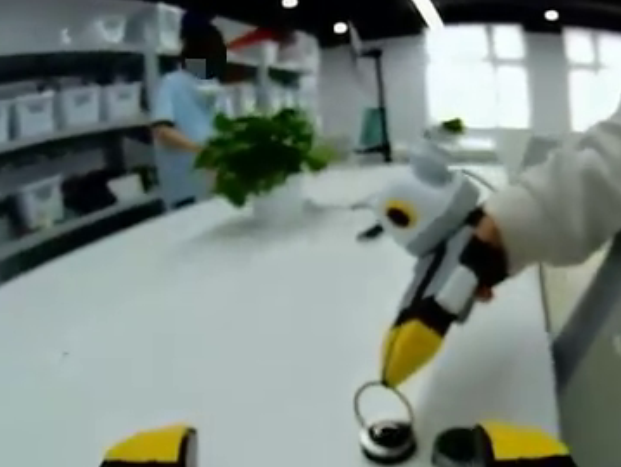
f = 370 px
lens-to-pixel (220, 312) distance: 0.52 m
pixel (315, 286) range from camera: 0.56 m
depth at pixel (495, 37): 4.16 m
z offset pixel (149, 25) from pixel (262, 215): 1.32 m
lens-to-pixel (474, 63) distance: 4.38 m
